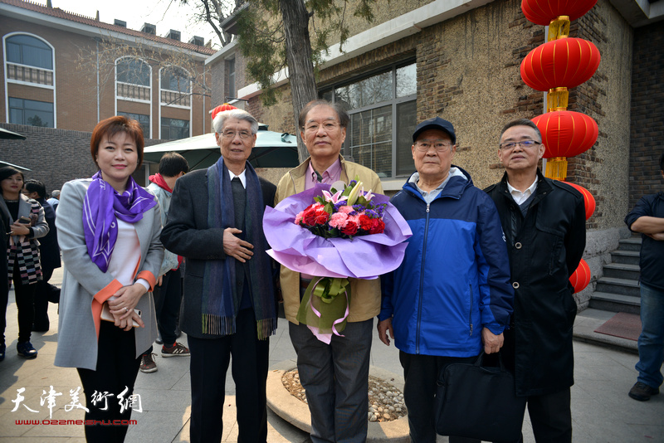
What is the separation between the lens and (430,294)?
195 cm

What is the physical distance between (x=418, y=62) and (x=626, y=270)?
4887 mm

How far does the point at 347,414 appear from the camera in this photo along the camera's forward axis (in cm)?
200

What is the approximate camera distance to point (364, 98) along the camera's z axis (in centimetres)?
809

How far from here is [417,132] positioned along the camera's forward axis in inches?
82.4

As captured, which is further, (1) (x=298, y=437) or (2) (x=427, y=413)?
(1) (x=298, y=437)

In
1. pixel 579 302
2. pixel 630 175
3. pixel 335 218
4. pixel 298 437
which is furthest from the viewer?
pixel 630 175

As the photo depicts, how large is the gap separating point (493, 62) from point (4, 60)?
2897 centimetres

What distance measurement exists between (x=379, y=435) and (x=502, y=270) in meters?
1.42

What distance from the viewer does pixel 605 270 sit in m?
5.83

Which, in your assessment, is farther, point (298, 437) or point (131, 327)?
point (298, 437)

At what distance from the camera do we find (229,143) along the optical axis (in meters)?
2.12

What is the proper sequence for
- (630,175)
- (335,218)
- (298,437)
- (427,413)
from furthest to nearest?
(630,175) > (298,437) > (427,413) > (335,218)

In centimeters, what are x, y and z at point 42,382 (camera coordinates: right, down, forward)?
(-272, 151, 335)

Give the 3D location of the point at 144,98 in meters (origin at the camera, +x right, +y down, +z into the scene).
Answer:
(-13.80, -9.09, 26.23)

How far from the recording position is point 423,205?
2.06 m

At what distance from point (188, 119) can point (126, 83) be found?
4669mm

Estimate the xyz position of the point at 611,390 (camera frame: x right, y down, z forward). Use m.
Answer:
(2.59, 1.57, 3.30)

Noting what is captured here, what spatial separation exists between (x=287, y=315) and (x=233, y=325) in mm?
306

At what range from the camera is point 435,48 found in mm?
6273

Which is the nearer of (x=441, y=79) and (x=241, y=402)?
(x=241, y=402)

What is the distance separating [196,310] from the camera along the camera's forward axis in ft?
6.54

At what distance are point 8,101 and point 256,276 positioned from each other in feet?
95.8
